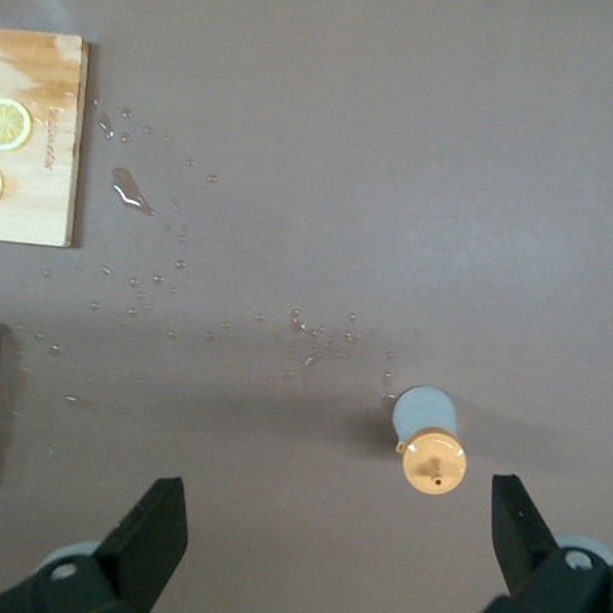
Do you know how far the fingertips are from the sauce at (x=428, y=441)? -> It's 28.3 cm.
